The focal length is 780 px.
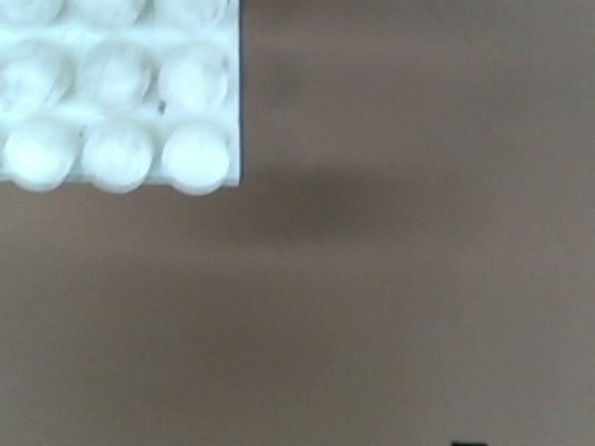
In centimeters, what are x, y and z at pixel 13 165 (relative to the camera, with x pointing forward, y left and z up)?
(30.8, 11.4, 2.3)

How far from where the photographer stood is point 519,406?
0.385 m

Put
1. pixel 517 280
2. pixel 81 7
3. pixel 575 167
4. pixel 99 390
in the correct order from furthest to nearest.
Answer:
pixel 99 390 → pixel 517 280 → pixel 575 167 → pixel 81 7

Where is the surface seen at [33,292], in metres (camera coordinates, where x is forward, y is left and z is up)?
(0.360, 0.123, -0.032)

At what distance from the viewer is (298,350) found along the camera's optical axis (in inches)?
14.65

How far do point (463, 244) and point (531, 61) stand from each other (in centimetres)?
8.5

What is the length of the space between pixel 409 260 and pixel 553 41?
4.40 inches

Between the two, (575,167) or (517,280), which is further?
(517,280)

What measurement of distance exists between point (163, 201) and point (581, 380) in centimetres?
21.5

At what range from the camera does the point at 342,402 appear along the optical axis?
1.264 feet

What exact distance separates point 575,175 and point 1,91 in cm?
23.9

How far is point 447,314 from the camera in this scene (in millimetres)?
363

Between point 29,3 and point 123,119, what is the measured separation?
0.191 feet

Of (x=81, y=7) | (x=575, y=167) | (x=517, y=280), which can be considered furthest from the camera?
(x=517, y=280)

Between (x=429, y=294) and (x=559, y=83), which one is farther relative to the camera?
(x=429, y=294)

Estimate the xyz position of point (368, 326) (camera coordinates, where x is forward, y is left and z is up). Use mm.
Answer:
(366, -33, -48)

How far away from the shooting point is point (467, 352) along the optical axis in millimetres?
372

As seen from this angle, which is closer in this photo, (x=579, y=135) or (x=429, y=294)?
(x=579, y=135)

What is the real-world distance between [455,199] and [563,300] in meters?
0.073

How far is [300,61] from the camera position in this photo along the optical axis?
31.2 centimetres

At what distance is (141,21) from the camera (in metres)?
0.298

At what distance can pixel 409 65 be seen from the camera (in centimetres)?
31.2

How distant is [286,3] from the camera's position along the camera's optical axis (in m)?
0.302
